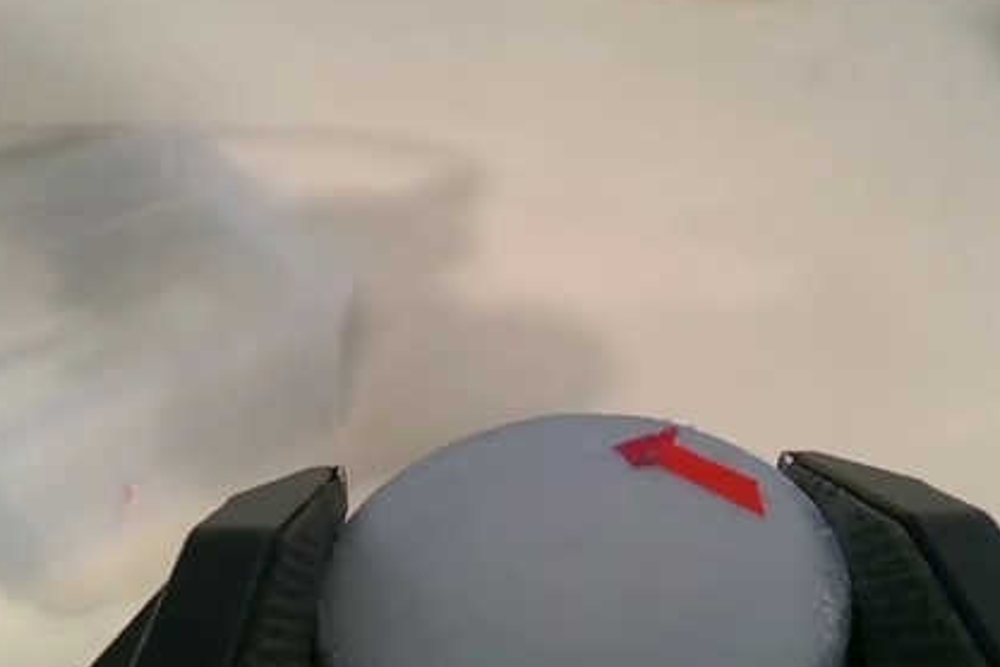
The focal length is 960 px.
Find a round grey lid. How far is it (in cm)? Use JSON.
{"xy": [581, 622], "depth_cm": 7.8}
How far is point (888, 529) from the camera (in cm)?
7.7
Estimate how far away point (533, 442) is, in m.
0.099
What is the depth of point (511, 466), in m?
0.097
